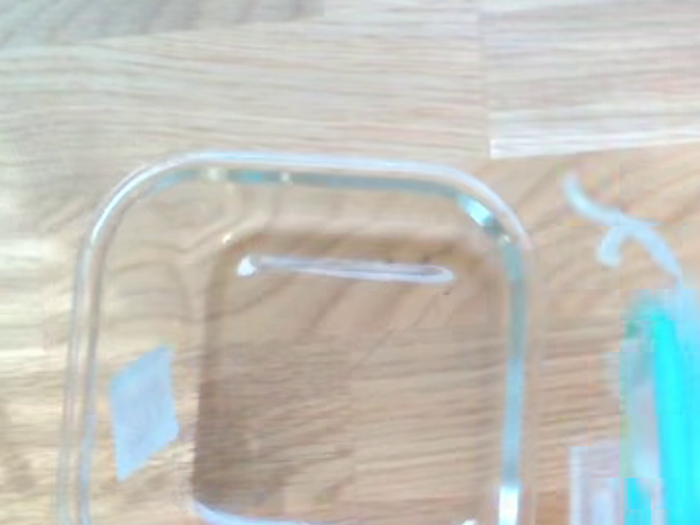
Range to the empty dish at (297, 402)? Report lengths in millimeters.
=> 371 mm
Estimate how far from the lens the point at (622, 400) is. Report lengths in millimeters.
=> 348 mm
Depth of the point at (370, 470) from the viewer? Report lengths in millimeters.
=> 365 mm
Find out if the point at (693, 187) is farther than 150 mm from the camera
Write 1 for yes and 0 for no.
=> 1
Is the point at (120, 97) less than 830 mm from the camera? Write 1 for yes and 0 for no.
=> 1
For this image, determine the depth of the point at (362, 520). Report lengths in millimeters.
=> 365 mm
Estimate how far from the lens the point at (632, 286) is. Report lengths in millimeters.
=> 350 mm
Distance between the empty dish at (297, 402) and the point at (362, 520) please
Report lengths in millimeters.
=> 41 mm
